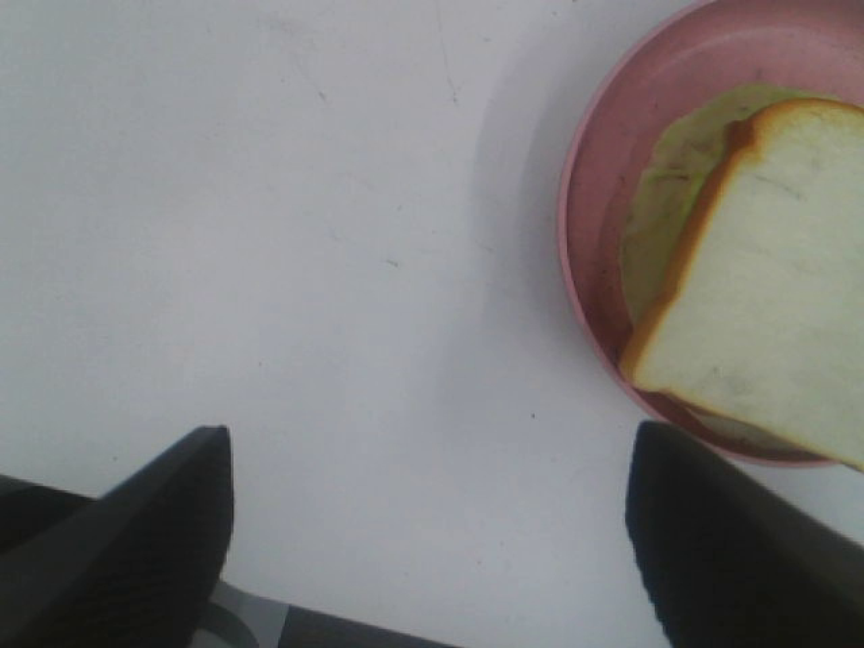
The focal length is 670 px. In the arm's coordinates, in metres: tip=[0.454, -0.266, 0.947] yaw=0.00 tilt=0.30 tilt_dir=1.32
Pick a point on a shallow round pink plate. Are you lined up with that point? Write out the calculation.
Shallow round pink plate: pixel (718, 46)
Going straight down, the gripper lands at: (390, 335)
Offset right in the image: about 0.150 m
Offset up in the image: about 0.133 m
Image right, in the arm's axes = (cos(yaw), sin(yaw)) = (cos(0.00), sin(0.00)) = (1.000, 0.000)
Image up, in the arm's axes = (-sin(yaw), cos(yaw)) = (0.000, 1.000)
Move = offset right * image right + offset up * image up = 0.150 * (1.000, 0.000) + 0.133 * (0.000, 1.000) = (0.150, 0.133) m
Goal = tip + move = (0.454, -0.266) + (0.150, 0.133) = (0.604, -0.133) m
Length of the move = sqrt(0.150^2 + 0.133^2) = 0.200 m
Lined up (within 0.02 m)? 0.200 >= 0.02, so no
